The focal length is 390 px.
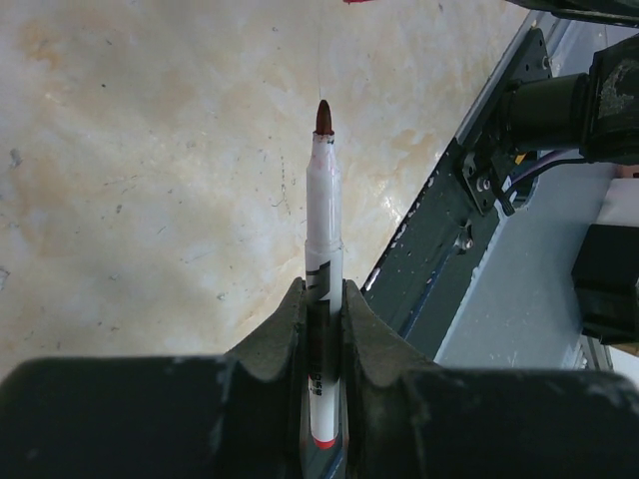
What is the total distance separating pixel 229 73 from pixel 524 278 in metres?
0.41

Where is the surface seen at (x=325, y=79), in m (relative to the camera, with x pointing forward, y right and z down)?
(0.224, 0.001, -0.093)

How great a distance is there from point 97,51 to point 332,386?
0.15 m

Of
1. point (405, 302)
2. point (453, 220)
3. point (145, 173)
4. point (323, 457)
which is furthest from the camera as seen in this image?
point (453, 220)

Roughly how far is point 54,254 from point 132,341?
49 millimetres

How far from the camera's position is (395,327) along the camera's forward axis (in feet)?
0.98

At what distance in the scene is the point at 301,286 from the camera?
0.14 m

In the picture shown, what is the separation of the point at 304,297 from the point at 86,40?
0.416ft

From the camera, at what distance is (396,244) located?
11.32 inches

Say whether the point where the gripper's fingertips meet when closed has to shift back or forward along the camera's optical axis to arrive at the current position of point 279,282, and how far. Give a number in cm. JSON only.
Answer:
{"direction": "forward", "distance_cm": 7.2}

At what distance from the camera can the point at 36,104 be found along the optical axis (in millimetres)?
137

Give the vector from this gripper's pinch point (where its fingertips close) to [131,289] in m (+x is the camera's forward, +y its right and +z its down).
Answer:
(0.018, -0.084, 0.002)

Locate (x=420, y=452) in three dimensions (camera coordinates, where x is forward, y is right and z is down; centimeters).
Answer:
(3.6, 0.9, 2.0)

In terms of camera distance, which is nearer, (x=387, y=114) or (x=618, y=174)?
(x=387, y=114)

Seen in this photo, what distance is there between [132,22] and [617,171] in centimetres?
77.3

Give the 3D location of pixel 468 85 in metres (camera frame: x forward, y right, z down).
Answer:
(0.328, 0.122, -0.131)

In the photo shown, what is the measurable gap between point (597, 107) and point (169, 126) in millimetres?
305

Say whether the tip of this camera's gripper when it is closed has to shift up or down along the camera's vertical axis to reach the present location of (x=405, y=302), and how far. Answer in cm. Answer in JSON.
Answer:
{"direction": "down", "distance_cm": 3.0}

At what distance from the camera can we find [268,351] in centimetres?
8.1

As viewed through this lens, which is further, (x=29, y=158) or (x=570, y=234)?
(x=570, y=234)

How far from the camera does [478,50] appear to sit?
332 mm

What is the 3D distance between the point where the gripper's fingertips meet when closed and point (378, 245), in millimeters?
133

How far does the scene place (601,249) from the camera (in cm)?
56.3

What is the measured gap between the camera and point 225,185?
19.1 centimetres

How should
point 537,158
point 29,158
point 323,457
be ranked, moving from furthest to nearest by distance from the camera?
point 537,158 → point 323,457 → point 29,158

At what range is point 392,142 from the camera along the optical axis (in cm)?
27.2

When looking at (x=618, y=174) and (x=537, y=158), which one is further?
(x=618, y=174)
